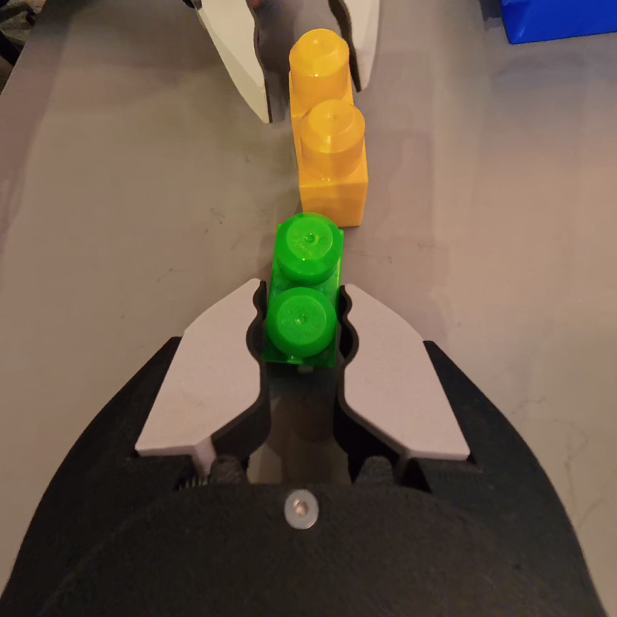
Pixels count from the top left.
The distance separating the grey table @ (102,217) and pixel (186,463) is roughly 18.4 centimetres.
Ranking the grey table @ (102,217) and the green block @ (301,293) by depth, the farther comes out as the grey table.
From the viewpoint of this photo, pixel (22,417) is 15.3 centimetres away.
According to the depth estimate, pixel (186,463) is 6.1 centimetres from the camera.
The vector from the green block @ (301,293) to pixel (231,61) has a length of 13.5 centimetres.
